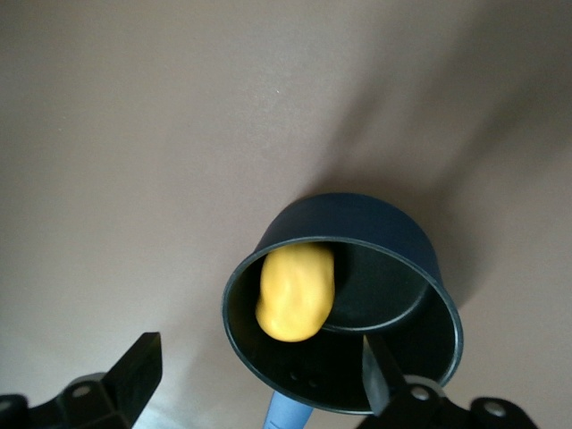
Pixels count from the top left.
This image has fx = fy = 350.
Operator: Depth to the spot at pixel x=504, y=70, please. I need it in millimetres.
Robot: That's 219 mm.
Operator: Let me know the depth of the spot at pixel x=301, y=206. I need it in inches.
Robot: 10.6 in from the camera.
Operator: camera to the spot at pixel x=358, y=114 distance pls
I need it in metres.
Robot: That's 0.254 m.
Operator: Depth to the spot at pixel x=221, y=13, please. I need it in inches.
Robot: The depth is 9.7 in.
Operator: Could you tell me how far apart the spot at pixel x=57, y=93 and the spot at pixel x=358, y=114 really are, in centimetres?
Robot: I'd say 26.9 cm.
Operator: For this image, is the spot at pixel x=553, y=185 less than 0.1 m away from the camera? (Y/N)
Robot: N
